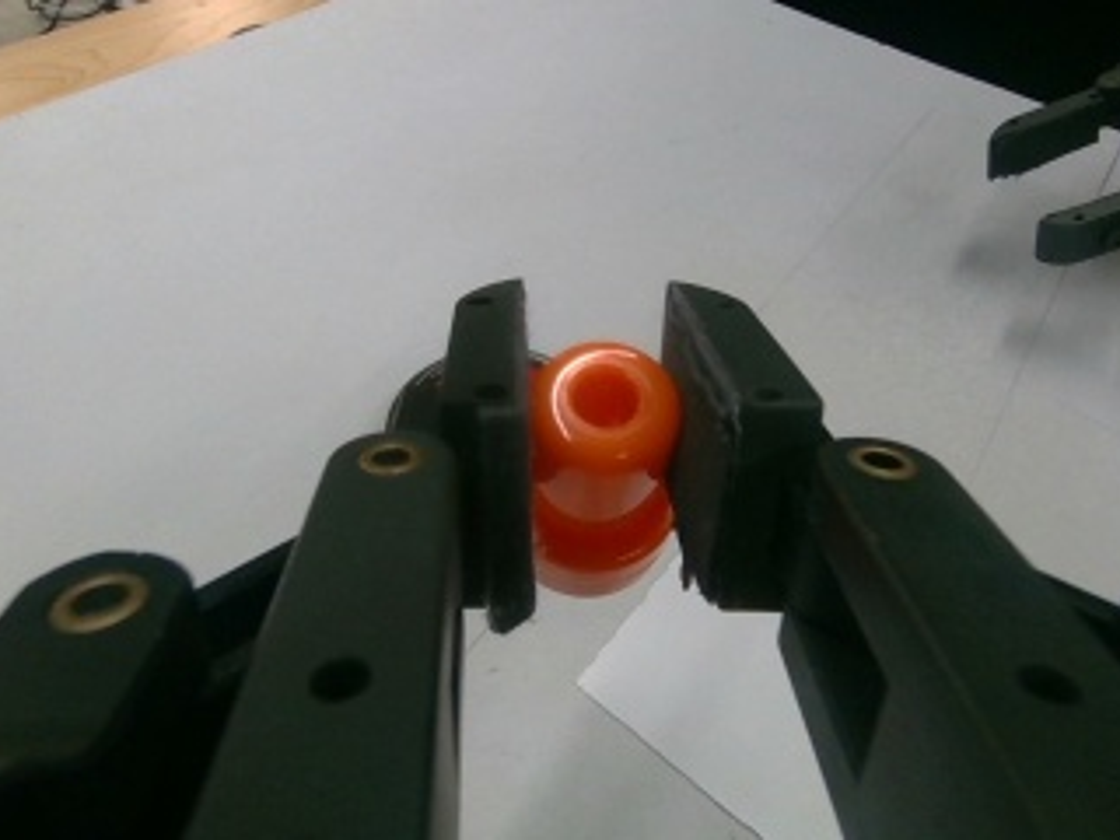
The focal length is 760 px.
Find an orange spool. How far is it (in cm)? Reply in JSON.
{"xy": [607, 411], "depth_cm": 10.3}
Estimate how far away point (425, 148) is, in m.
0.33
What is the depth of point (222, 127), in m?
0.33
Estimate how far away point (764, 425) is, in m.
0.08
